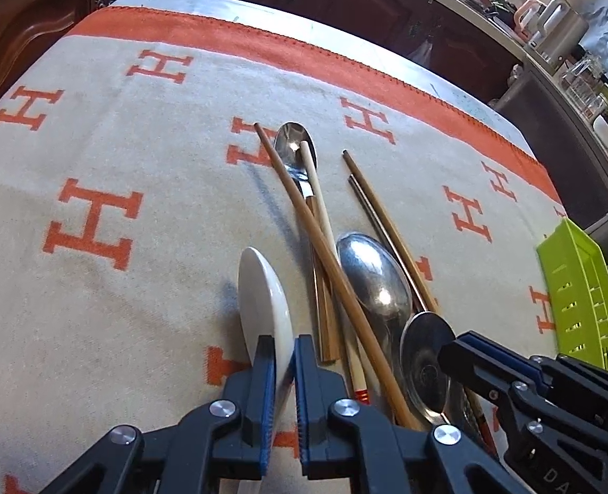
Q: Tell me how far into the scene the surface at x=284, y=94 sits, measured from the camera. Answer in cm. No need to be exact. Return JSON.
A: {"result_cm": 23}
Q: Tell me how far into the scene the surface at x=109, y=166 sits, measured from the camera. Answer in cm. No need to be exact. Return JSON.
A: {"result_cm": 15}
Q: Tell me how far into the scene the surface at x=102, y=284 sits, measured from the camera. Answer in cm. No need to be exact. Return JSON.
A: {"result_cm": 12}
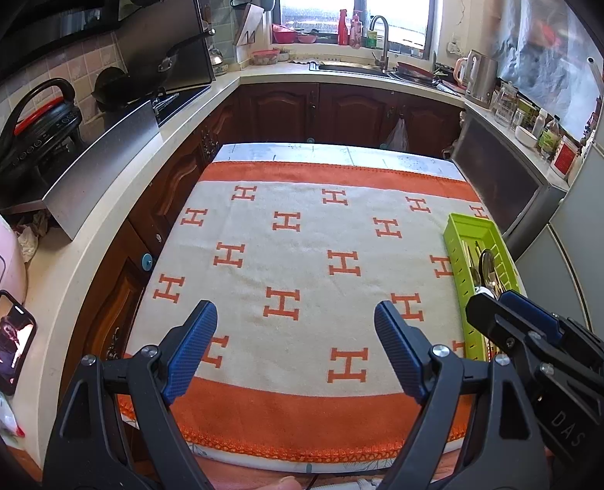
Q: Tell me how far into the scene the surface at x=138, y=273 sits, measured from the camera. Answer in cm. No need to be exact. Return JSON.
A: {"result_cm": 38}
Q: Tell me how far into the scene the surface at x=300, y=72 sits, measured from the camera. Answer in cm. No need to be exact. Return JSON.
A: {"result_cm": 80}
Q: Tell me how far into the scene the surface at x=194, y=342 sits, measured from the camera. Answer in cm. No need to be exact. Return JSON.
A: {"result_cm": 9}
